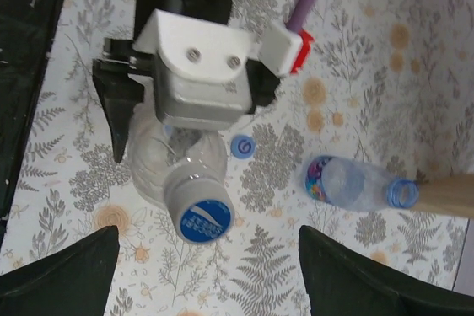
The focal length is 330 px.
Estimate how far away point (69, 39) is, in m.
0.37
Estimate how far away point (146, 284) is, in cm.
41.2
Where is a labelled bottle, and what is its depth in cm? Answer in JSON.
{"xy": [347, 184], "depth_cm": 37.5}
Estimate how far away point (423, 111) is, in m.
0.54
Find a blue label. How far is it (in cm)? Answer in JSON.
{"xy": [205, 222], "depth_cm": 15.3}
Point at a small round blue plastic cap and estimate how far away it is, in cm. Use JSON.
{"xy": [242, 145], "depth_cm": 43.0}
